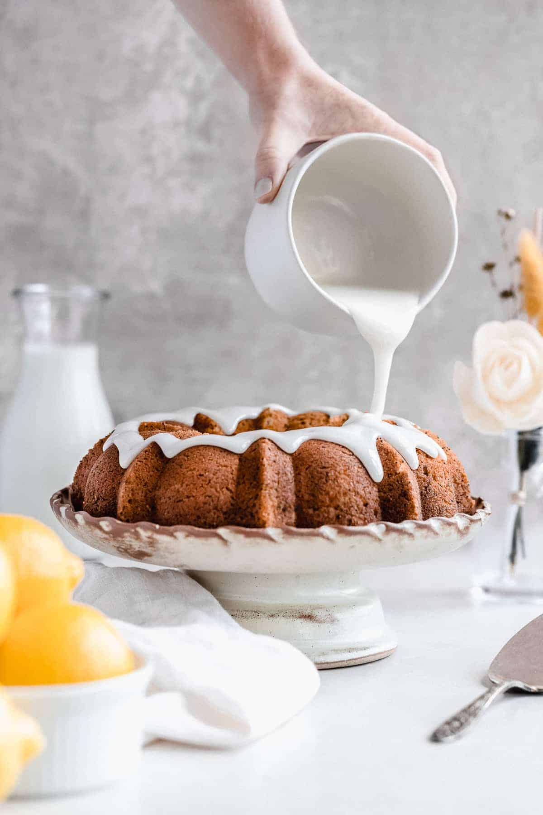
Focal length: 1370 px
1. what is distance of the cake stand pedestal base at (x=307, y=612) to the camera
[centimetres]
Roughly 85.0 centimetres.
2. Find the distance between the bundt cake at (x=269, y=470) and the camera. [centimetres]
It's roughly 83.5 centimetres from the lens.
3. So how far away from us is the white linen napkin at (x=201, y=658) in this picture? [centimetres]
That's 73.5 centimetres.
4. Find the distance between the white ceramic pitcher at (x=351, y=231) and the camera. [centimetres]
97.2 centimetres from the camera.
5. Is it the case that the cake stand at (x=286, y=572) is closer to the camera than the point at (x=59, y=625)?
no
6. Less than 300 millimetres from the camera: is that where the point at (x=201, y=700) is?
no
